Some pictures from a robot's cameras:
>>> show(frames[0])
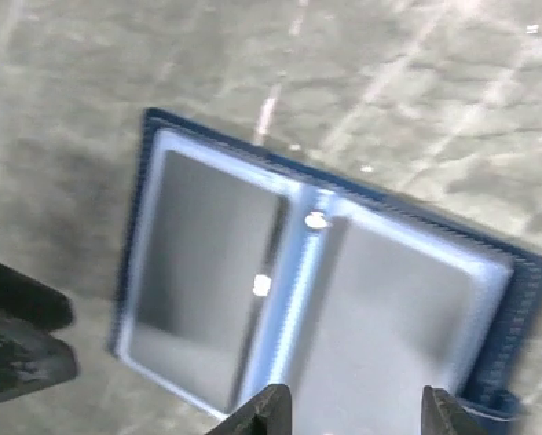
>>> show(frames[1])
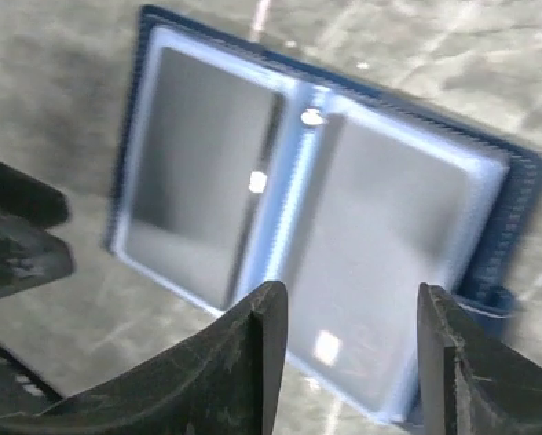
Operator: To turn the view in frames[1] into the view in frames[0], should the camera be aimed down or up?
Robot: up
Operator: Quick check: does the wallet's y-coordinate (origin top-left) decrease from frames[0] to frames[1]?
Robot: yes
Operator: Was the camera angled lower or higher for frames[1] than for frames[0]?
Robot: lower
